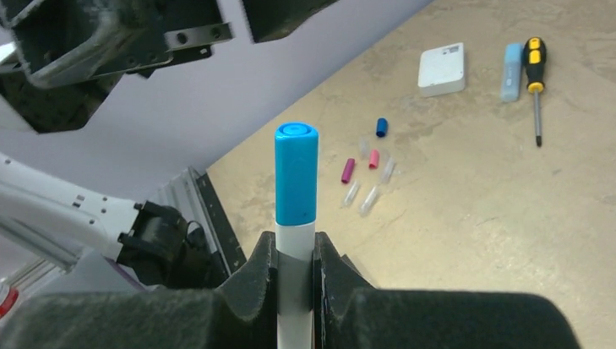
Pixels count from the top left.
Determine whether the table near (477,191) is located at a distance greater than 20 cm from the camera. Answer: yep
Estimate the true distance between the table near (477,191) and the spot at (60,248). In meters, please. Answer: 0.75 m
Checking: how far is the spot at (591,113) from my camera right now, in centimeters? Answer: 45 cm
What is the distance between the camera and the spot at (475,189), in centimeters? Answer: 45 cm
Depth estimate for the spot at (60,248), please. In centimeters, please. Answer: 71 cm
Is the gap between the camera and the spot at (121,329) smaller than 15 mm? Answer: nope
